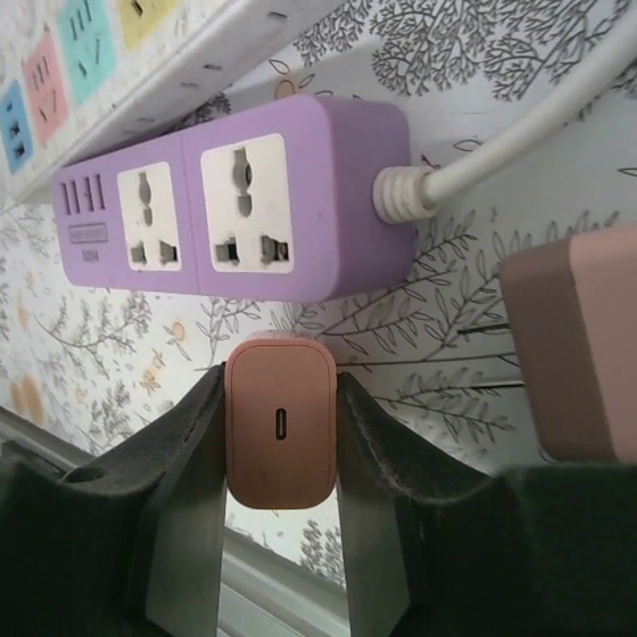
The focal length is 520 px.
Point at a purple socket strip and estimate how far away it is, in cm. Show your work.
Pixel: (222, 201)
Opposite edges: (228, 116), (237, 298)
Size in the image = sqrt((237 - 228)**2 + (298 - 116)**2) = 182 px
Real size ~ 4.8 cm
Distance from the camera = focal length * real size / size in the image = 520 * 4.8 / 182 = 13.7 cm
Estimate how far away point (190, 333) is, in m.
0.22
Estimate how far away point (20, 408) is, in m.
0.43
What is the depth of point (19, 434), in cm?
44.5
